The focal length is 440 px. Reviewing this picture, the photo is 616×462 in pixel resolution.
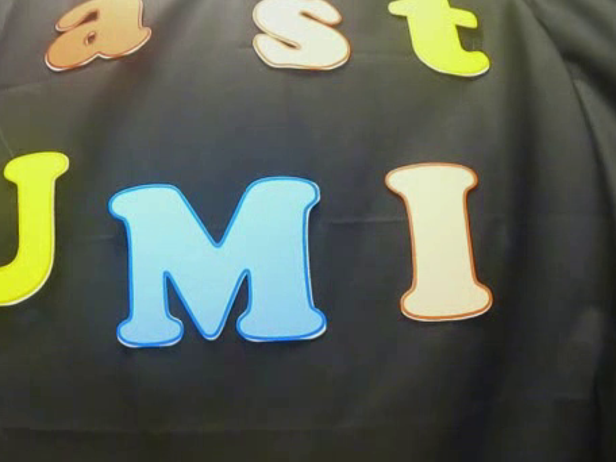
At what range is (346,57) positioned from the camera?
804mm

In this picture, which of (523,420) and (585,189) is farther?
(585,189)

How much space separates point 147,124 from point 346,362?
1.858 ft

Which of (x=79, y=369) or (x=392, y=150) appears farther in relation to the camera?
(x=392, y=150)

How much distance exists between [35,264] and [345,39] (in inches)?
29.93

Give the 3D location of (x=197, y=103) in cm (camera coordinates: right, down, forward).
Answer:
(-18.2, -26.4, 72.4)

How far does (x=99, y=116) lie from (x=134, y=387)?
0.539 meters

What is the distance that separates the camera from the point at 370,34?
82.8 centimetres

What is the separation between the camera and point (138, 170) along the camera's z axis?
2.231ft

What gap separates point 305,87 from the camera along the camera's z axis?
76.8 centimetres

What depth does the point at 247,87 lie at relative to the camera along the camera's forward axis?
29.43 inches

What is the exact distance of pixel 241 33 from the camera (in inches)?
30.45

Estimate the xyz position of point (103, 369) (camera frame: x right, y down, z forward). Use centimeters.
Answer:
(-32.9, 24.6, 60.6)

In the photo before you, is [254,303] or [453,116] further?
[453,116]

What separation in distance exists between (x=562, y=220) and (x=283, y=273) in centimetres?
57.0

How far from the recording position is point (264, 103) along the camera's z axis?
2.446 feet

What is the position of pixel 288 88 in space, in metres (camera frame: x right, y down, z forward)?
(-0.025, -0.300, 0.761)

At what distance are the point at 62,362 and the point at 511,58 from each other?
117.2 cm

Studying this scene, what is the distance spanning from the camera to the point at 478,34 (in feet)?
2.895

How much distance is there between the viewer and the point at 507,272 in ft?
2.437

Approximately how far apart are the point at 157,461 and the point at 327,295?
0.429 meters
